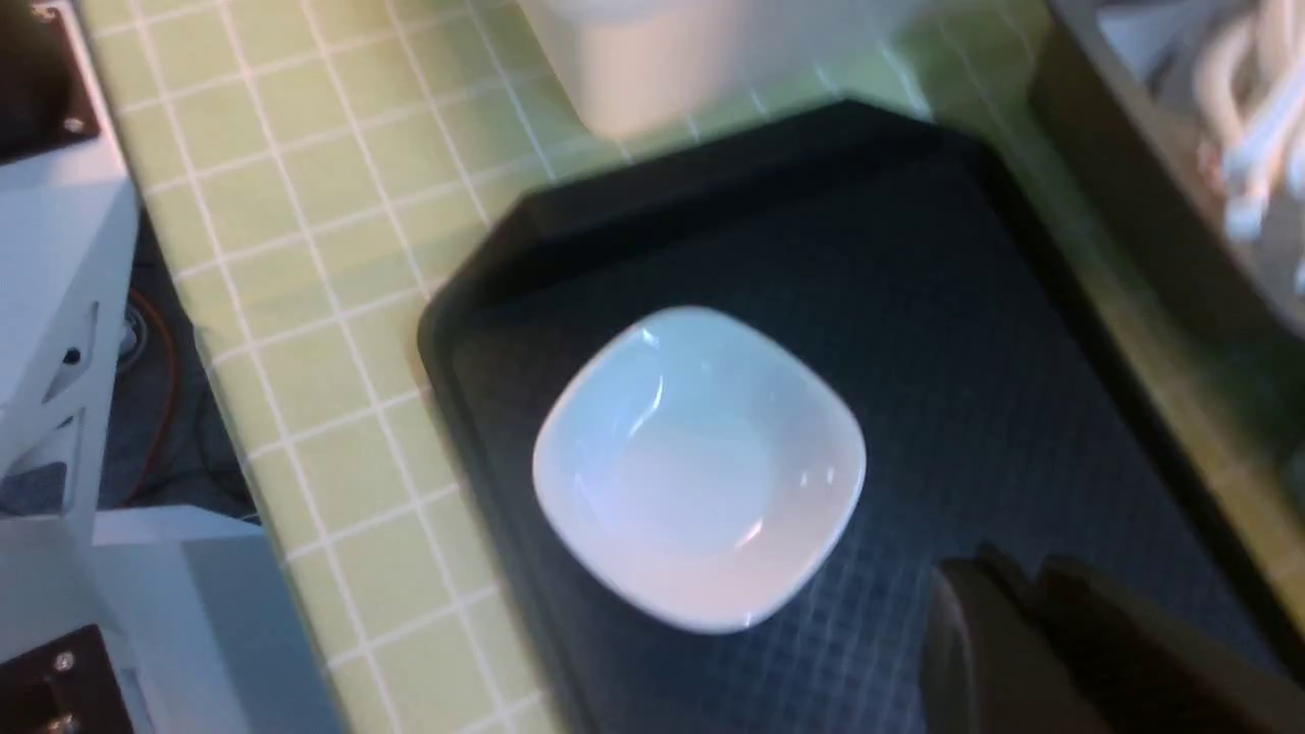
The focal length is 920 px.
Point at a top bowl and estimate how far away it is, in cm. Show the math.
Position in the image: (699, 447)
Edge pixels: (578, 373), (818, 565)
Span in pixels = √((818 − 578)² + (565 − 373)²) = 307 px
Real span ≈ 13.1 cm
Depth = focal length × real span ÷ span in pixels = 920 × 13.1 ÷ 307 = 39.3 cm
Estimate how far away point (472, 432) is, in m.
0.42
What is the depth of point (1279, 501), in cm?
44.3
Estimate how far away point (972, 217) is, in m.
0.48
